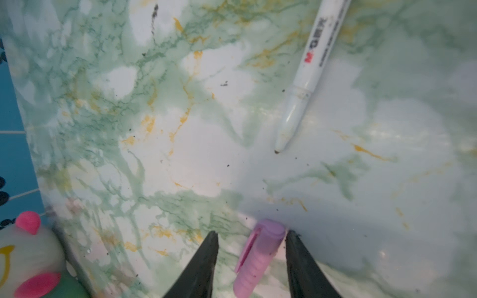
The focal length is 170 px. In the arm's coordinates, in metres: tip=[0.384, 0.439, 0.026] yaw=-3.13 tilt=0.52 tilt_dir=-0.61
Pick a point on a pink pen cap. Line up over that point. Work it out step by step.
Pink pen cap: at (260, 257)
Going straight down, the gripper lands at: (256, 229)
Error right in the image ≈ 0.007 m
Error up in the image ≈ -0.007 m
Image right, in the arm's axes = (cos(yaw), sin(yaw)) = (cos(-3.13), sin(-3.13)) = (-1.000, -0.012)
Image up, in the arm's axes = (-sin(yaw), cos(yaw)) = (0.012, -1.000)
Move = error right * image right + error up * image up = 0.007 * (-1.000, -0.012) + (-0.007) * (0.012, -1.000) = (-0.007, 0.007) m
New position = tip + move = (0.384, 0.439) + (-0.007, 0.007) = (0.377, 0.446) m
Distance to move = sqrt((-0.007)^2 + 0.007^2) = 0.010 m
Lined up already (within 0.02 m)? 0.010 < 0.02, so yes
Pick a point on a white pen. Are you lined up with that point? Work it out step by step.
White pen: at (309, 64)
Going straight down, the gripper lands at: (256, 229)
Error right in the image ≈ 0.027 m
Error up in the image ≈ 0.085 m
Image right, in the arm's axes = (cos(yaw), sin(yaw)) = (cos(-3.13), sin(-3.13)) = (-1.000, -0.012)
Image up, in the arm's axes = (-sin(yaw), cos(yaw)) = (0.012, -1.000)
Move = error right * image right + error up * image up = 0.027 * (-1.000, -0.012) + 0.085 * (0.012, -1.000) = (-0.026, -0.085) m
New position = tip + move = (0.384, 0.439) + (-0.026, -0.085) = (0.358, 0.354) m
Distance to move = sqrt((-0.026)^2 + (-0.085)^2) = 0.089 m
Lined up (within 0.02 m)? 0.089 >= 0.02, so no
